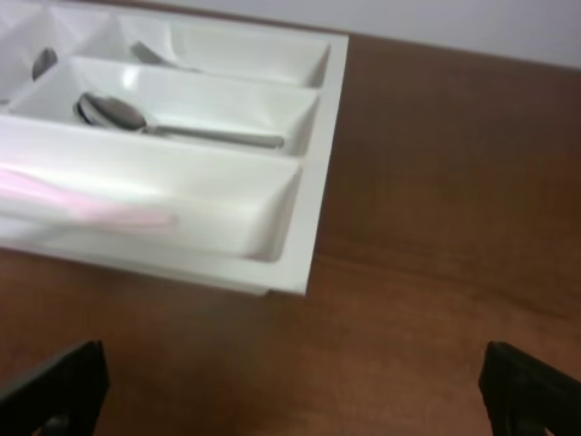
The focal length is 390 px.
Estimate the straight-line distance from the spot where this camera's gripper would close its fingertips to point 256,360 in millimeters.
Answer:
152

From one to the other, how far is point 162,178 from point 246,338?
0.483 feet

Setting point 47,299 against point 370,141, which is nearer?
point 47,299

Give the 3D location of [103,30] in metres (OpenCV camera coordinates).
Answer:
(-0.201, -0.201, 0.419)

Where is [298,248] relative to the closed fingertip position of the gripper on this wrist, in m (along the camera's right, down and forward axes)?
(0.005, -0.017, 0.132)

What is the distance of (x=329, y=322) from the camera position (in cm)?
25.7

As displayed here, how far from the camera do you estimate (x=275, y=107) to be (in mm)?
373

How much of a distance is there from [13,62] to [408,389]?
471 mm

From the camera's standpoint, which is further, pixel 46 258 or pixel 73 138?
pixel 73 138

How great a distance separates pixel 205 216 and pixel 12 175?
0.166m

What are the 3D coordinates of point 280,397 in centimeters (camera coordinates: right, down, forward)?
(-0.6, 10.2, 22.3)

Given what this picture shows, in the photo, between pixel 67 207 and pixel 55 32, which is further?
pixel 55 32

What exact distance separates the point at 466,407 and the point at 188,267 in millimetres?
179

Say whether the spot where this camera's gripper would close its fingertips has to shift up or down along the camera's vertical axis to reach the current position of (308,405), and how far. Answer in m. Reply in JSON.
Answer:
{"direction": "down", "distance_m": 0.071}

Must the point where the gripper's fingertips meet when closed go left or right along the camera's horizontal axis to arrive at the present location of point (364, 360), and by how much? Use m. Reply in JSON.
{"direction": "right", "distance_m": 0.046}

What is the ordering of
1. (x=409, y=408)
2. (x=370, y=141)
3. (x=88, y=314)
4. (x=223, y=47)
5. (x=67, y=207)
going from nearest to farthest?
(x=409, y=408)
(x=88, y=314)
(x=67, y=207)
(x=370, y=141)
(x=223, y=47)

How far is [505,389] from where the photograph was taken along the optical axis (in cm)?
8.5

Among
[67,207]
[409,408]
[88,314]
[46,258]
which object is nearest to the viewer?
[409,408]

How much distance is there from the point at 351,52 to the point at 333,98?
21.7 cm

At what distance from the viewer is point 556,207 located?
1.131 ft

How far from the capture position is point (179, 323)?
249 millimetres

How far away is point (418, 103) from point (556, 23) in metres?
0.245

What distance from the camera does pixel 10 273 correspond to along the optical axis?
26.5 cm

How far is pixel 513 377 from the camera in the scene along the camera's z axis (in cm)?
8.2

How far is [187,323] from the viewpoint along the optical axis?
0.249 metres

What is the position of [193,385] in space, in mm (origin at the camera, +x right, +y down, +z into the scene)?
(-56, 96, 224)

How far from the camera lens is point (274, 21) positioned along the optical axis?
0.575 m
